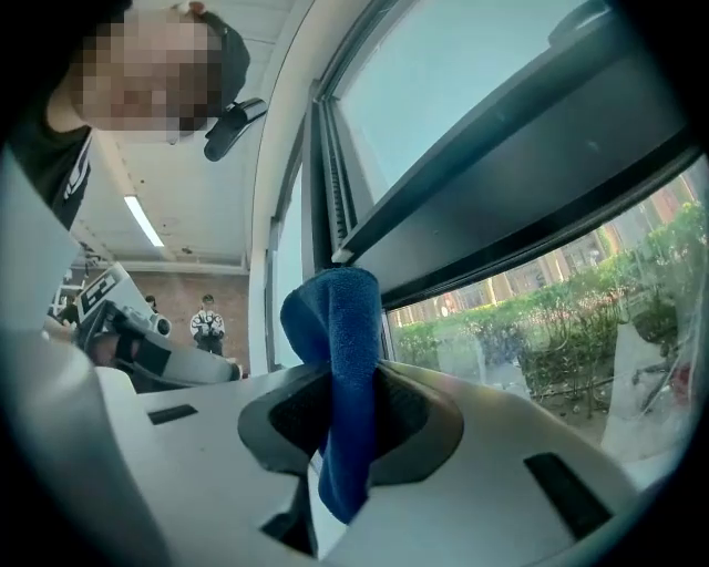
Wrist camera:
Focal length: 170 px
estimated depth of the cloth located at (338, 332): 4 in.
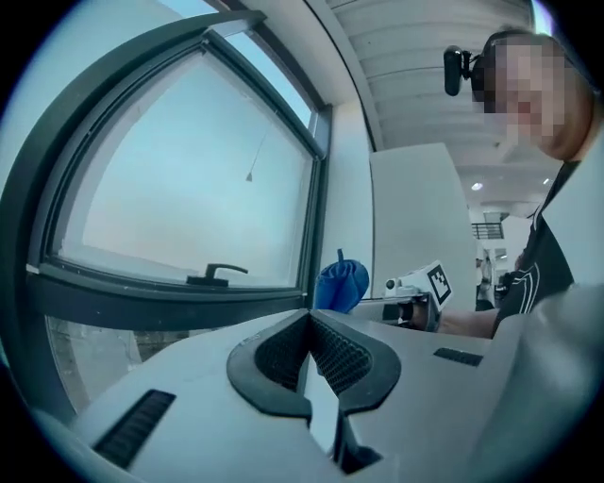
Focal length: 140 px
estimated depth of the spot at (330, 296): 6 in.
